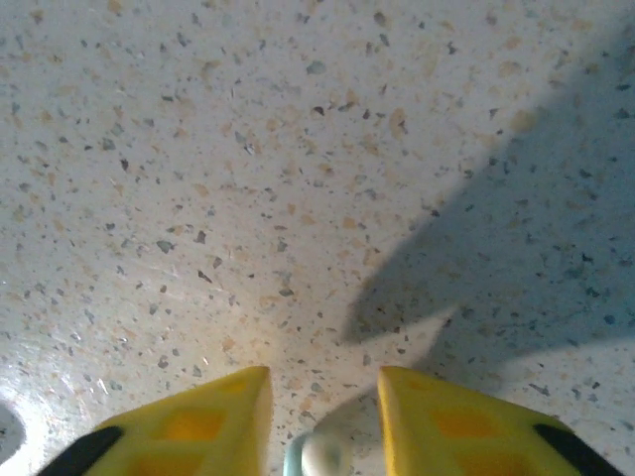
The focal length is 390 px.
> How far does the spot at 473,175 lie from the point of view of this shot in inches?
3.1 in from the camera.
> distance from camera to the spot at 553,262 in inches?
The depth is 3.3 in.
> Distance from camera to the spot at 254,78: does it exceed 4.1 in? Write 1 for yes and 0 for no.
0
